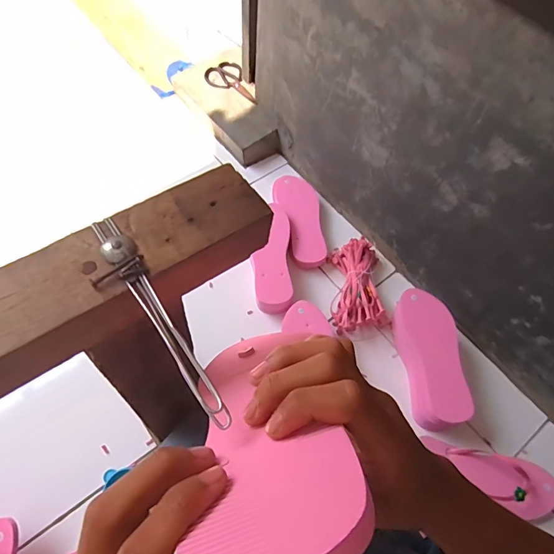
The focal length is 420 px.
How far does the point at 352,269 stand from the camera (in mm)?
859

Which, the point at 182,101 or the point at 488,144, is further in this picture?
the point at 182,101

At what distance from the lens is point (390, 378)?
797mm

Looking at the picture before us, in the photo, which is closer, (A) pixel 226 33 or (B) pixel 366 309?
(B) pixel 366 309

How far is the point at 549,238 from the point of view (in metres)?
0.592

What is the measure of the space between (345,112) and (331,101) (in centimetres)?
4.2

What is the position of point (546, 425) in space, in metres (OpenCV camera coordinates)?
(0.491, 0.270, 0.756)

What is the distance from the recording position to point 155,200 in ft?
0.899

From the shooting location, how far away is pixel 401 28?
24.55 inches

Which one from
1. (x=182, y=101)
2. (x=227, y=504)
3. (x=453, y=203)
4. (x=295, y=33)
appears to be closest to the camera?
(x=227, y=504)

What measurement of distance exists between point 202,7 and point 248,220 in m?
1.463

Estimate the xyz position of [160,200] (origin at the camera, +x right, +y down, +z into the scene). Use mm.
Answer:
(-77, -51, 275)

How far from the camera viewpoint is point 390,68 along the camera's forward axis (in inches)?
26.60

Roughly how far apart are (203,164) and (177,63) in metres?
0.518

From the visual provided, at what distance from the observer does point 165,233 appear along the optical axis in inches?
10.32

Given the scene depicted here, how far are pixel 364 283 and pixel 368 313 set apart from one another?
0.220 feet

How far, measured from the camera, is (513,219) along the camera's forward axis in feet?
2.049

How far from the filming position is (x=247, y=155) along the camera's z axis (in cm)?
102.0

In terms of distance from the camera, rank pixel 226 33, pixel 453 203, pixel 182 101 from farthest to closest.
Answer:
pixel 226 33, pixel 182 101, pixel 453 203

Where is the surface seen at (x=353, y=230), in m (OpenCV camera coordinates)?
(0.175, -0.106, 0.947)

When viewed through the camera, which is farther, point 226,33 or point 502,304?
point 226,33

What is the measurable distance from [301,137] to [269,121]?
127 millimetres

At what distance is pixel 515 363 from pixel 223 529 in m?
0.764
